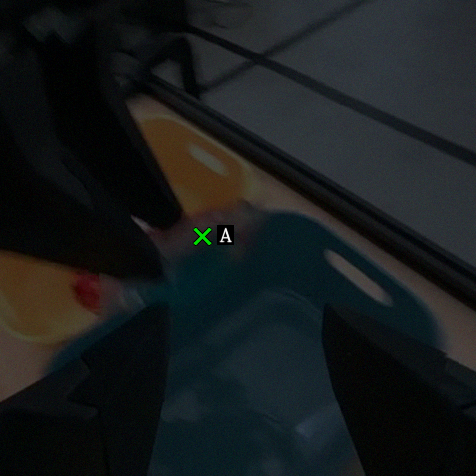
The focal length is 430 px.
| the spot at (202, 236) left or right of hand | left |
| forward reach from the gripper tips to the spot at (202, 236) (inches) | 6.6 |
